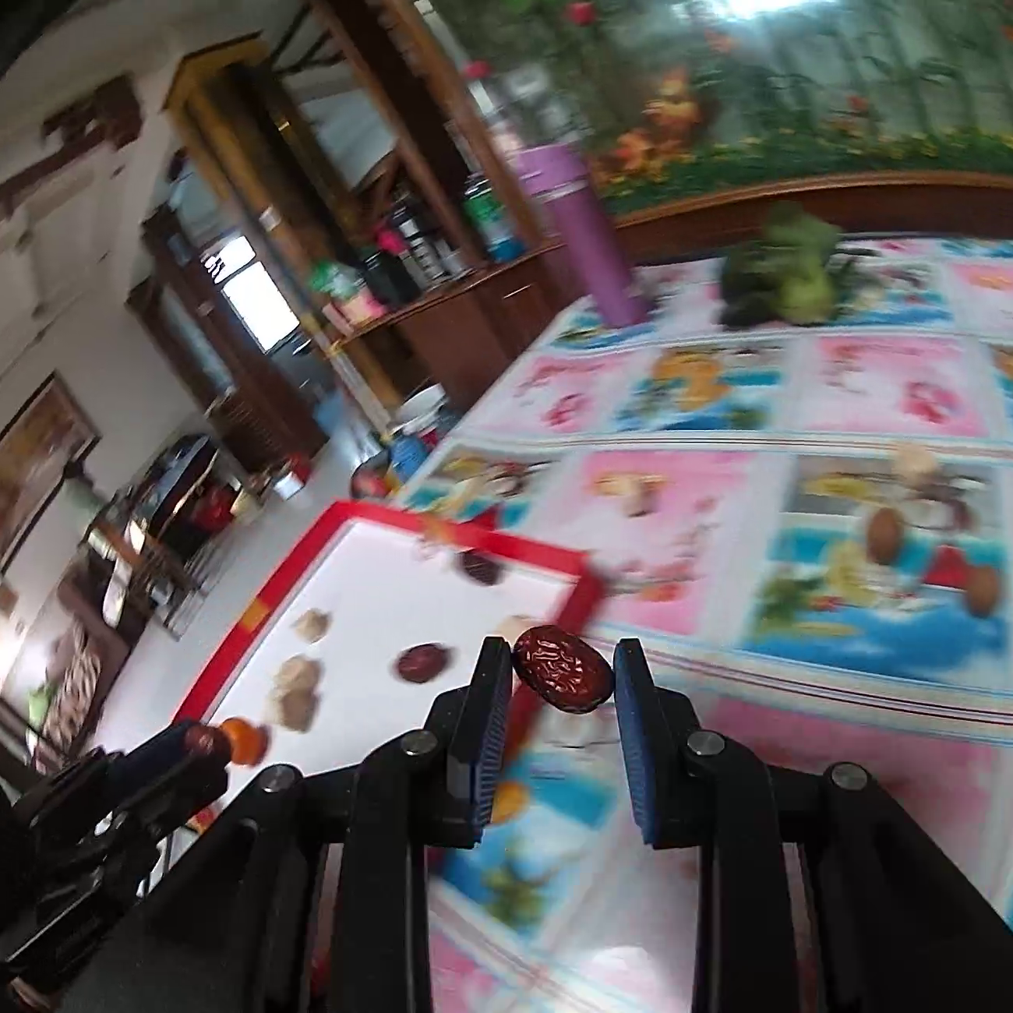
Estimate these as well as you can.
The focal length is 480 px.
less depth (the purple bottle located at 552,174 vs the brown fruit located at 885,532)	brown fruit
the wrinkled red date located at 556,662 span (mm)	28
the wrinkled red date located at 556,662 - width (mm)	18
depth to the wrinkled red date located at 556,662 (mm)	116
